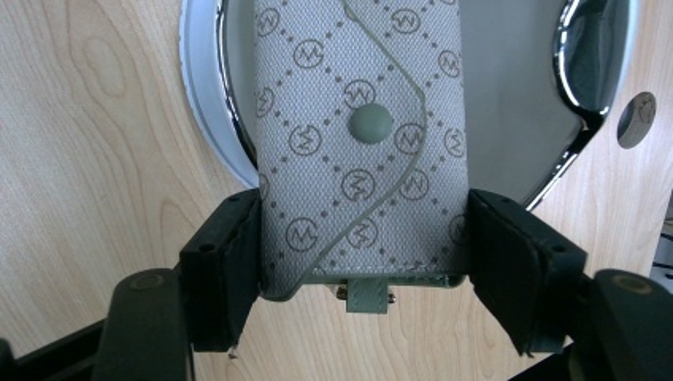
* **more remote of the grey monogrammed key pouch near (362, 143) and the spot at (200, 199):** The spot at (200, 199)
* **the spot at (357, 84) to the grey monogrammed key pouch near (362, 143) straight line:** 14 millimetres
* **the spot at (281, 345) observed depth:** 232 millimetres
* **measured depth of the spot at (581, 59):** 91 millimetres
